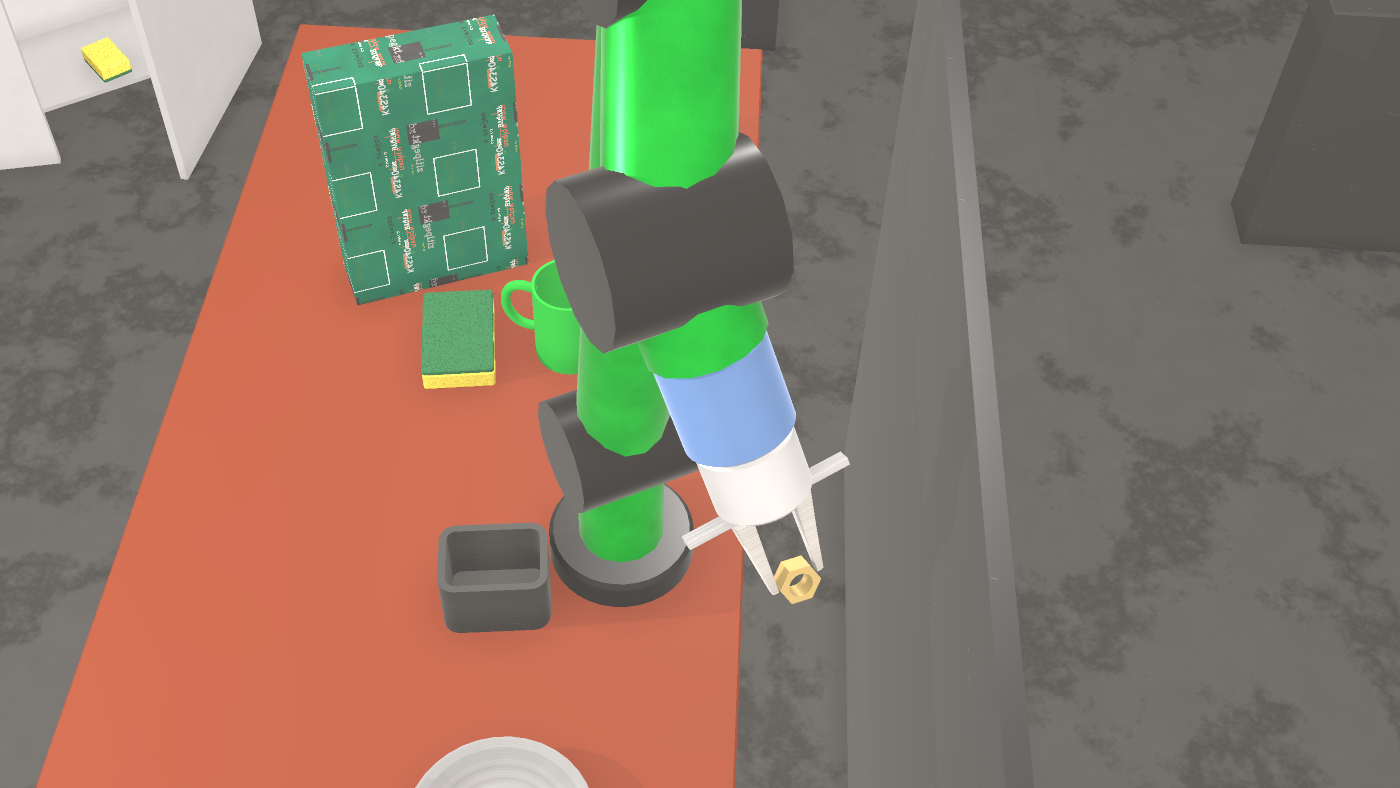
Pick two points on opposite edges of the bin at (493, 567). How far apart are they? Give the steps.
True size ≈ 9.5 cm
Endpoints: (491, 524), (496, 631)
Size in pixels = √((496 - 491)² + (631 - 524)²) = 107 px
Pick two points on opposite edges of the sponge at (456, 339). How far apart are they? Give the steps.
True size ≈ 7.2 cm
Endpoints: (422, 340), (494, 338)
Size in pixels = √((494 - 422)² + (340 - 338)²) = 72 px
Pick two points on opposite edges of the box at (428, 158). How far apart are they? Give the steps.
True size ≈ 19.0 cm
Endpoints: (327, 179), (518, 140)
Size in pixels = √((518 - 327)² + (179 - 140)²) = 195 px
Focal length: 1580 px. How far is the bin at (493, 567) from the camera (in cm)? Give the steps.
Depth = focal length · true size / size in pixels = 1580 · 9.5 / 107 = 140.3 cm
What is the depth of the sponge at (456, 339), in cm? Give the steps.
Depth = focal length · true size / size in pixels = 1580 · 7.2 / 72 = 158.0 cm
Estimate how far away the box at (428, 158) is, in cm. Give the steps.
Depth = focal length · true size / size in pixels = 1580 · 19.0 / 195 = 153.9 cm
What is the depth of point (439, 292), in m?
1.638
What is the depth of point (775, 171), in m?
3.040
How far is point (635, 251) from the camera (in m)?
0.844
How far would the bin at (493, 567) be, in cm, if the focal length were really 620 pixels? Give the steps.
Depth = focal length · true size / size in pixels = 620 · 9.5 / 107 = 55.0 cm
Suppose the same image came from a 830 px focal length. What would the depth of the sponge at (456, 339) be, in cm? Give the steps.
Depth = focal length · true size / size in pixels = 830 · 7.2 / 72 = 83.0 cm
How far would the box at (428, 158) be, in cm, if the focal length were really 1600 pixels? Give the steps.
Depth = focal length · true size / size in pixels = 1600 · 19.0 / 195 = 155.9 cm
